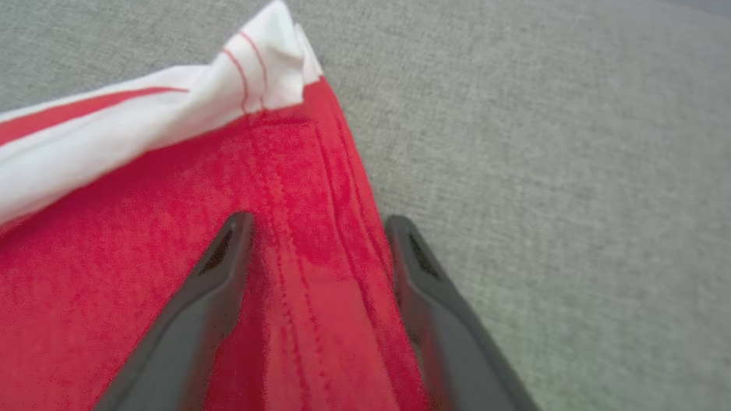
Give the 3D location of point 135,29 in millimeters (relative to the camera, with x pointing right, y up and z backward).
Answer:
(-77, 60, -119)

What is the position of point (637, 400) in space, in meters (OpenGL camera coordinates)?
(0.061, -0.044, -0.090)

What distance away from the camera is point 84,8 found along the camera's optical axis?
122mm

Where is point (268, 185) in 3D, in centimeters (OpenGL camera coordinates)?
(-2.6, 0.6, -10.1)

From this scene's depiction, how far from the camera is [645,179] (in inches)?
4.37

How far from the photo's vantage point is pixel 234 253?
0.273 feet

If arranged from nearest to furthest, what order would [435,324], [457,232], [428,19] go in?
[435,324] < [457,232] < [428,19]

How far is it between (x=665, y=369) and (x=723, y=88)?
0.305ft

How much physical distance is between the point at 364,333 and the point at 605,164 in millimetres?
82

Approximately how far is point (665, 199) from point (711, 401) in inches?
1.97

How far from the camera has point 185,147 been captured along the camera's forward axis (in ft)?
0.336

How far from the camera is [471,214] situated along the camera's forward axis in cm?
10.3

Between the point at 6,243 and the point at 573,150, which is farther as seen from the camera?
the point at 573,150

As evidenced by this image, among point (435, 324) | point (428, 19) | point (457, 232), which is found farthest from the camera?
point (428, 19)

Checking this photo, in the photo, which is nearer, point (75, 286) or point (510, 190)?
point (75, 286)

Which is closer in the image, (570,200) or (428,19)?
(570,200)

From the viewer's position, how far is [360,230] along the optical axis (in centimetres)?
9.7

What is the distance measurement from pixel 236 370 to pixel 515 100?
10.6 cm

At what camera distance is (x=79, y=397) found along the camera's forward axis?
0.250 ft

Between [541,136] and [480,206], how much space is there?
0.030 meters

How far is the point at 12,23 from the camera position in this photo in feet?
0.385

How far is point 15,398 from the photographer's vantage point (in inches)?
2.94
